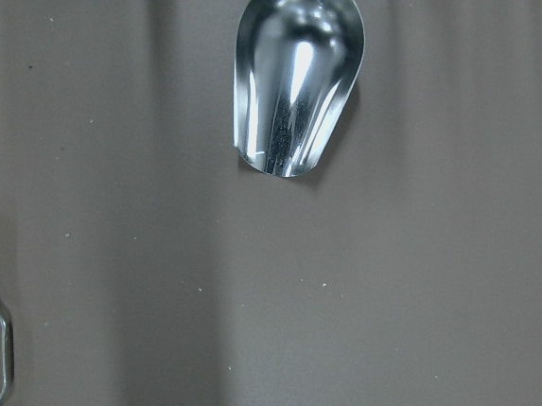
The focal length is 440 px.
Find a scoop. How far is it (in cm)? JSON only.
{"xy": [300, 47], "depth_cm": 33.6}
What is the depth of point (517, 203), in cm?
36.5
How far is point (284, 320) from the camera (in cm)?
36.2
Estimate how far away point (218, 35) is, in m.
0.364
